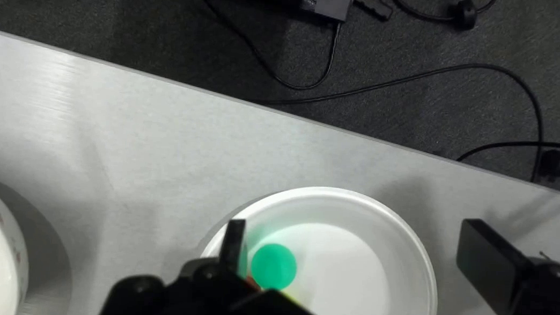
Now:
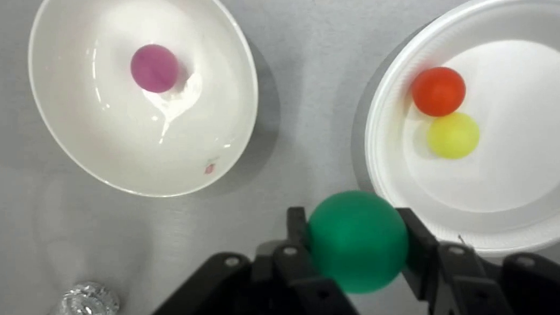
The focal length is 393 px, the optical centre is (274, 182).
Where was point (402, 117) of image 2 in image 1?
hidden
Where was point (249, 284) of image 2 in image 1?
on the gripper
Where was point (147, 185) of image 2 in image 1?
out of view
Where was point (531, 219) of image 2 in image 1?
out of view
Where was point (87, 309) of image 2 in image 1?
out of view
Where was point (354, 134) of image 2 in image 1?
hidden
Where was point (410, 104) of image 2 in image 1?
hidden
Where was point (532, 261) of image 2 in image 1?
on the gripper
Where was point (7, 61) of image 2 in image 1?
out of view
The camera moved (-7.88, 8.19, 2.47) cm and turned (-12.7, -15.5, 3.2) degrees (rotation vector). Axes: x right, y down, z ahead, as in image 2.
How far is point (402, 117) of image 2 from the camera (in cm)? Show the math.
In image 1: hidden, so can't triangulate
Depth ≈ 34.3 cm
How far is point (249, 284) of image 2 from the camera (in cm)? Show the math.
In image 1: it moves with the camera, so can't triangulate
Depth ≈ 11.7 cm
